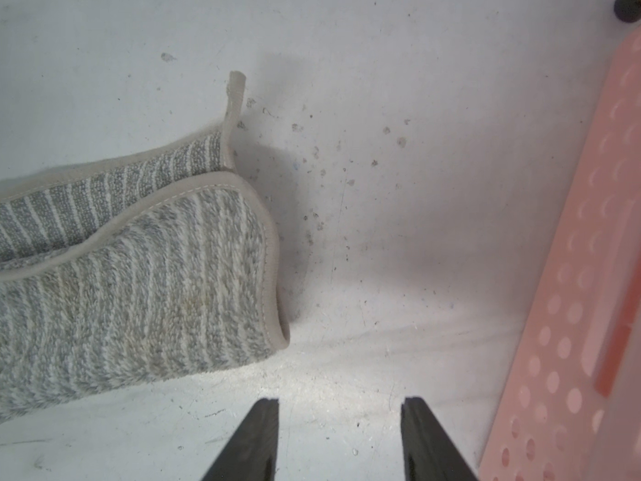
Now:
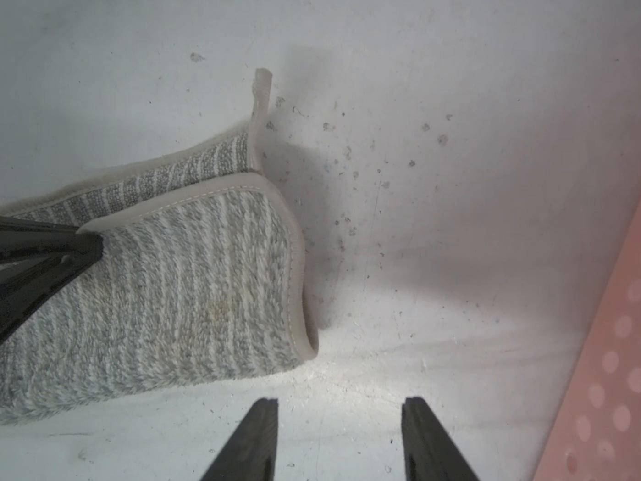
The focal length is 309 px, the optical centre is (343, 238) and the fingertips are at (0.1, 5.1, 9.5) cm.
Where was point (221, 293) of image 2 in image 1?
[195, 288]
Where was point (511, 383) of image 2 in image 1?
[464, 363]
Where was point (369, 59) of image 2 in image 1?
[335, 66]
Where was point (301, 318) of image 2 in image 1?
[274, 309]
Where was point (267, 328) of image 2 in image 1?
[241, 320]
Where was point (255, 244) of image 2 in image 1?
[230, 240]
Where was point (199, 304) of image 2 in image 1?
[171, 300]
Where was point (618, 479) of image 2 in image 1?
[550, 435]
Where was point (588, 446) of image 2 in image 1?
[527, 411]
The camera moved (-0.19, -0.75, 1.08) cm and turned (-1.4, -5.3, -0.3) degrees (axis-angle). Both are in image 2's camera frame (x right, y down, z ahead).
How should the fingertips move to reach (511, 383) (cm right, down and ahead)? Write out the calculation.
Match in image 1: (464, 363)
Lens distortion: small
With the camera's turn undone = (464, 363) rotated by (1.4, 5.3, 0.3) degrees = (496, 360)
Disparity in y = 360 − 383 = -23 px
Pixels from centre = 360 − 238 = 122 px
Depth = (focal length × move down − pixels from centre × move ahead) ÷ disparity = (309 × (-0.75) − 122 × 1.08) ÷ (-23) = (-231.75 − 131.76) ÷ (-23) = -363.51 ÷ (-23) = 15.8 cm
Right of the camera ≈ 8.6 cm
Down from the camera ≈ 6.9 cm
Offset = (right, down, depth) − fingertips = (8.6, 6.9, 15.8) − (0.1, 5.1, 9.5) = (8.5, 1.8, 6.3) cm
Is that point where the fingertips would close? no
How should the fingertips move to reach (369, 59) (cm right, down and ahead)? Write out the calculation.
Match in image 1: (335, 66)
Lens distortion: small
With the camera's turn undone = (335, 66) rotated by (1.4, 5.3, 0.3) degrees = (365, 56)
Disparity in x = 365 − 369 = -4 px, too small to triangulate
Depth ≈ 16.2 cm
Right of the camera ≈ 1.4 cm
Down from the camera ≈ -8.8 cm
Offset = (right, down, depth) − fingertips = (1.4, -8.8, 16.2) − (0.1, 5.1, 9.5) = (1.3, -13.9, 6.7) cm
Is that point where the fingertips would close? no
